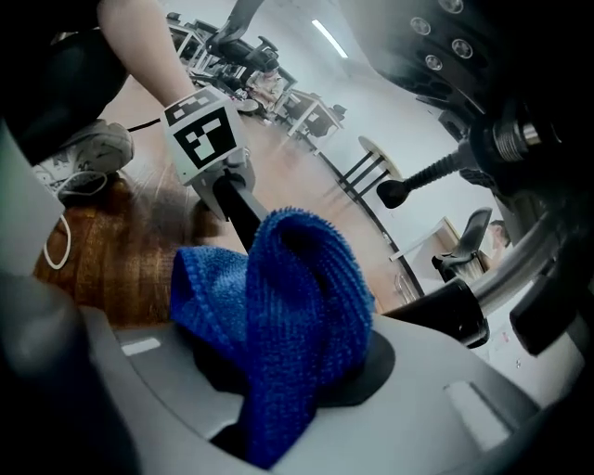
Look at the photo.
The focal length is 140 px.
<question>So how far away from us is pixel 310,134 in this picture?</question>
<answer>The camera is 265.5 centimetres from pixel 310,134.</answer>
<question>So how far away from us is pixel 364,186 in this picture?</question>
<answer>The camera is 214.8 centimetres from pixel 364,186.</answer>
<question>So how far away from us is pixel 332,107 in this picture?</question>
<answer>The camera is 244.6 centimetres from pixel 332,107.</answer>
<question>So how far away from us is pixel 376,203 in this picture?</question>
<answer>The camera is 211.1 centimetres from pixel 376,203.</answer>
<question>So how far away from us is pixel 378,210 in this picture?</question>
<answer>The camera is 209.6 centimetres from pixel 378,210.</answer>
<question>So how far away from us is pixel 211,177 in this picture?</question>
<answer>The camera is 17.6 centimetres from pixel 211,177.</answer>
